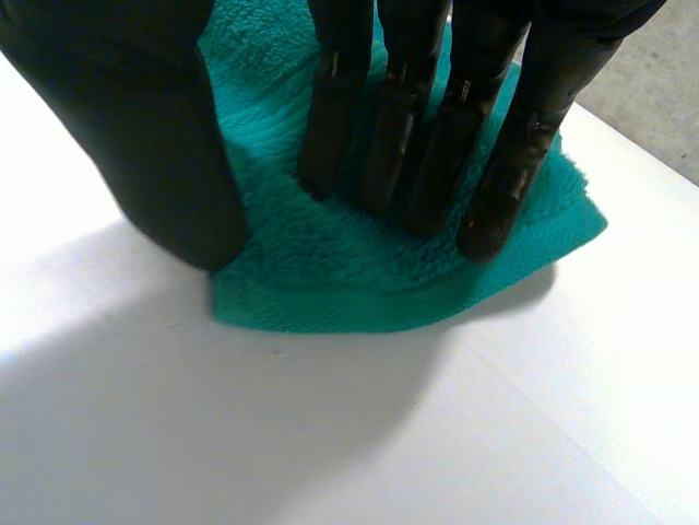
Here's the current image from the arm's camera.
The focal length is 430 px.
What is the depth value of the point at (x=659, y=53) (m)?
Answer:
About 0.497 m from the camera.
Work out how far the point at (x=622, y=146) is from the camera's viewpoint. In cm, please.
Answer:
Roughly 50.5 cm from the viewpoint.
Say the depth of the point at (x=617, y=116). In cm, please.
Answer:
Depth: 54.1 cm.
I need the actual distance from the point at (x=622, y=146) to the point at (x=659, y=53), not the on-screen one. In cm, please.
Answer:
Best guess: 11.3 cm.
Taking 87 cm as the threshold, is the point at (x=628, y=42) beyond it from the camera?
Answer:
no
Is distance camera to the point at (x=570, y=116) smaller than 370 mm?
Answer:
no
